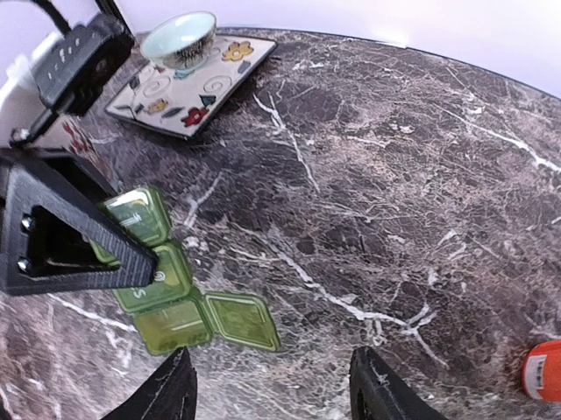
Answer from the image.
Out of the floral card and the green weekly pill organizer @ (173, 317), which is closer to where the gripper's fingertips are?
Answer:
The green weekly pill organizer.
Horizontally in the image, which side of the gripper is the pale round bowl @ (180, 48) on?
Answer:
Left.
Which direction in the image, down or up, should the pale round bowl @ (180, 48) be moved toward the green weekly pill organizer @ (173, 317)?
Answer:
Down.
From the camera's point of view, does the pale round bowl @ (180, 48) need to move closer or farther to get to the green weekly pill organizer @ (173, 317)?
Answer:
Closer.
